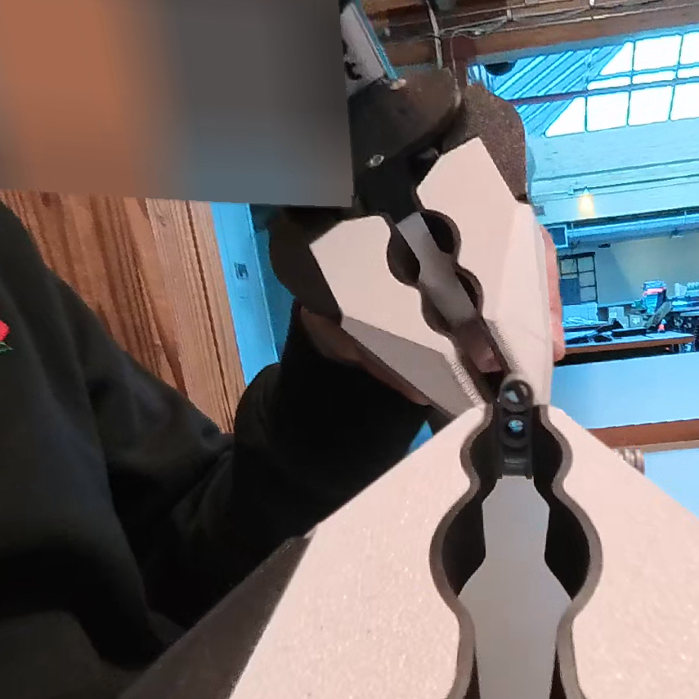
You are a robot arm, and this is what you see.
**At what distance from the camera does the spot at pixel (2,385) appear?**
roughly 32.3 centimeters

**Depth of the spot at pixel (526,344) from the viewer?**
roughly 15.9 centimeters

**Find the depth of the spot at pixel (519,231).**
roughly 18.0 centimeters

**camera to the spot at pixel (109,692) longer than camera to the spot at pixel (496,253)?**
yep

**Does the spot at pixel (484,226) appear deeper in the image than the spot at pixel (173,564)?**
nope

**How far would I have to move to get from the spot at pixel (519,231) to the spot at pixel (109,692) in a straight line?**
roughly 24.3 centimeters

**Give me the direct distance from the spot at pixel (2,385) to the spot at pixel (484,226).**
roughly 22.9 centimeters

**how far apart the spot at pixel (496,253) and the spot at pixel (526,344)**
roughly 3.1 centimeters

